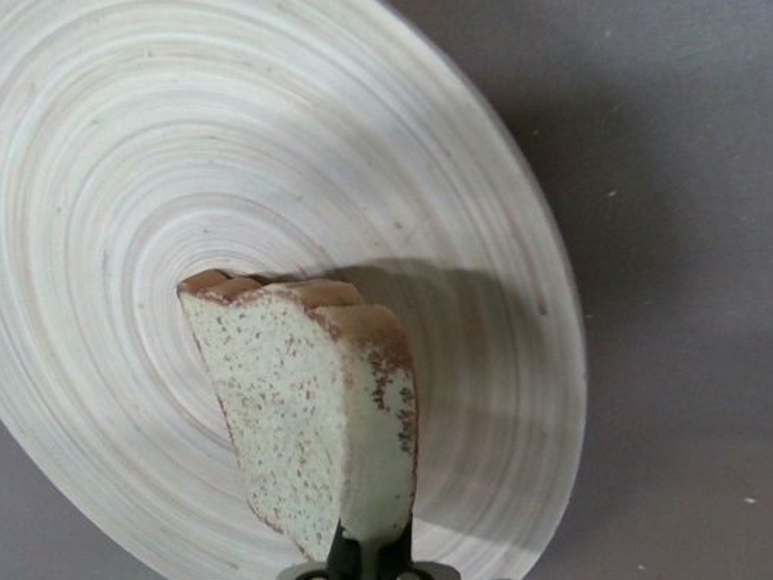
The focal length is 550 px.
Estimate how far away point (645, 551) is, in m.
0.232
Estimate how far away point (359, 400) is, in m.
0.129
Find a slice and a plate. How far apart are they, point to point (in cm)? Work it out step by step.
Slice: at (306, 362), depth ≈ 15.0 cm
Plate: at (149, 144), depth ≈ 20.9 cm
Difference across the image ≈ 10.9 cm
Depth difference = 20.9 - 15.0 = 5.9 cm
Distance = √(difference across the image² + depth difference²) = √(10.9² + 5.9²) = 12.4 cm
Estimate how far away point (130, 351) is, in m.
0.270
